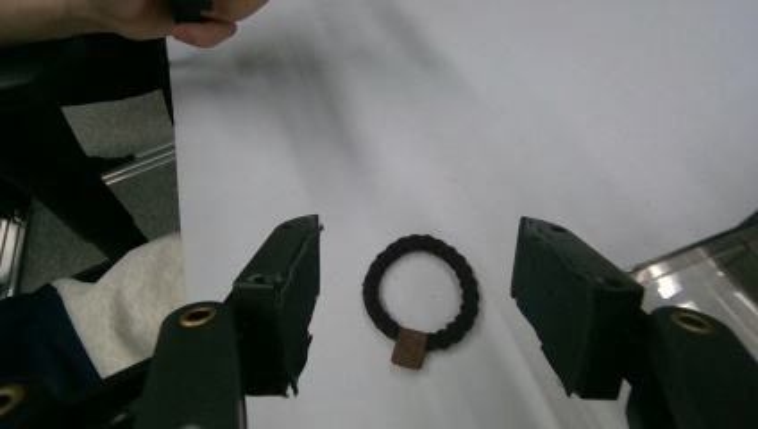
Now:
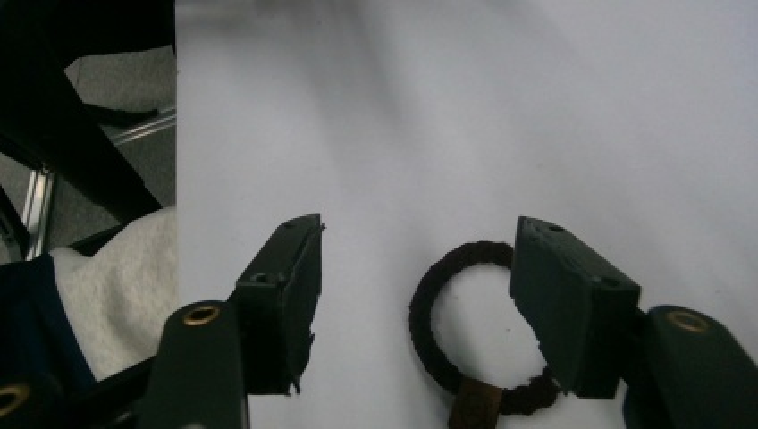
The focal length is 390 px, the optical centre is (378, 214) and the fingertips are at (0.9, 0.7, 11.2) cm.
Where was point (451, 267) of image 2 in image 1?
[392, 255]
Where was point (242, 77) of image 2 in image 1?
[229, 125]
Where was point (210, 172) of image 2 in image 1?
[206, 198]
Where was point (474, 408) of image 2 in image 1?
[409, 347]
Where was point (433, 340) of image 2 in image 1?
[380, 305]
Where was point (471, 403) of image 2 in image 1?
[406, 344]
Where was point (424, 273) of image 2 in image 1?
[372, 260]
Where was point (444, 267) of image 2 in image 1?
[386, 255]
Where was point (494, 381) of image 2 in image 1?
[422, 329]
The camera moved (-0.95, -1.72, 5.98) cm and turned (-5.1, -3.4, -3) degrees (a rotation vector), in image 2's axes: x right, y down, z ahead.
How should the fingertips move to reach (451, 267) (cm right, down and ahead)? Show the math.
Same point in image 1: (392, 255)
Lens distortion: small
With the camera's turn undone = (392, 255) rotated by (5.1, 3.4, 3) degrees = (414, 222)
Disparity in y = 222 - 267 = -45 px
Pixels from centre = 222 - 214 = 8 px
Depth = (focal length · move down - pixels from centre · move ahead) / disparity = (390 · (-1.72) - 8 · 5.98) / (-45) = (-670.8 - 47.84) / (-45) = -718.64 / (-45) = 16.0 cm
Right of the camera = (x - centre x) · depth / focal length = (451 - 378) · 16.0 / 390 = 3.0 cm
Down from the camera = (y - centre y) · depth / focal length = (267 - 214) · 16.0 / 390 = 2.2 cm
From the fingertips = (right, down, depth) - fingertips = (3.0, 2.2, 16.0) - (0.9, 0.7, 11.2) = (2.1, 1.5, 4.8) cm
Between the fingers? no
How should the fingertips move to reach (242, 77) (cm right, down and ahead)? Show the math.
Same point in image 1: (229, 125)
Lens distortion: small
With the camera's turn undone = (229, 125) rotated by (5.1, 3.4, 3) degrees = (257, 83)
Disparity in x = 257 - 242 = 15 px
Pixels from centre = 257 - 378 = -121 px
Depth = (focal length · move right - pixels from centre · move ahead) / disparity = (390 · (-0.95) - (-121) · 5.98) / 15 = (-370.5 - (-723.58)) / 15 = 353.08 / 15 = 23.5 cm
Right of the camera = (x - centre x) · depth / focal length = (242 - 378) · 23.5 / 390 = -8.2 cm
Down from the camera = (y - centre y) · depth / focal length = (77 - 214) · 23.5 / 390 = -8.3 cm
From the fingertips = (right, down, depth) - fingertips = (-8.2, -8.3, 23.5) - (0.9, 0.7, 11.2) = (-9.1, -9.0, 12.3) cm
Between the fingers? no
